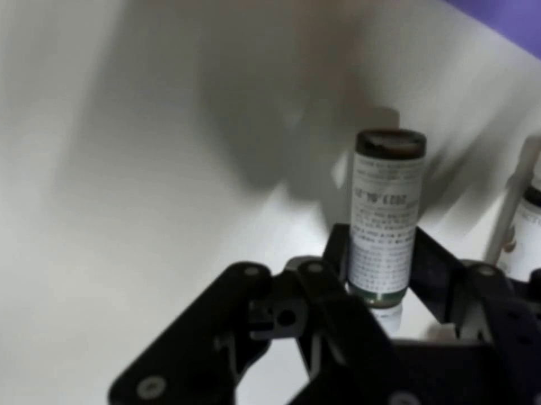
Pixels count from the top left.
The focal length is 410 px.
how far away is the white bottle at (386, 207) from pixel (455, 345)
Roughly is fine. Reply in plain English.
In the real scene, pixel (455, 345) and the white bottle at (386, 207) are separated by 54 mm, point to point.
Is the camera more than 500 mm away from pixel (149, 300)? Answer yes or no.
no
Calculate the distance from pixel (383, 48) to pixel (149, 300). Roughly is fine. Reply in plain English.
Taking depth into account, pixel (383, 48) and pixel (149, 300) are 151 mm apart.
What is the depth separation between pixel (455, 345) and the white bottle at (386, 207), the farther of the two? Roughly is fine. Reply in plain English.
The difference in camera distance, the white bottle at (386, 207) minus pixel (455, 345), is 44 mm.
Find the distance between pixel (49, 53) and pixel (199, 21). Roughly is fine. Reply in plain English.
The distance separating pixel (49, 53) and pixel (199, 21) is roughly 58 mm.
Along the viewing direction, how far away is pixel (476, 184)? Roughly is fine. Reply in plain English.
Pixel (476, 184) appears at a camera distance of 166 mm.
what is distance of pixel (383, 48) to the camera
Roughly is fine. Reply in plain English.
Judging by eye, pixel (383, 48) is 149 mm from the camera.
Need depth of pixel (199, 21) from the camera. Roughly is fine. Reply in plain English.
From the viewpoint of this photo, pixel (199, 21) is 151 mm away.
